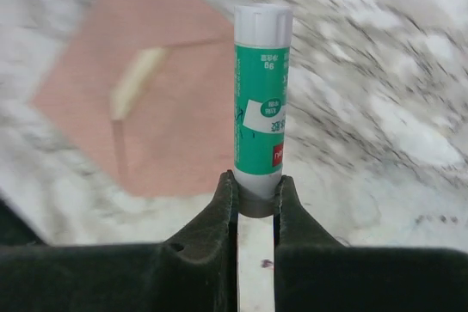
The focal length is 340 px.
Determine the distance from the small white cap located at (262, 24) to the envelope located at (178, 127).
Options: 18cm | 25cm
18cm
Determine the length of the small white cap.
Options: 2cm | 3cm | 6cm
2cm
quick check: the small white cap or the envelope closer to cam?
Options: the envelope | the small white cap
the small white cap
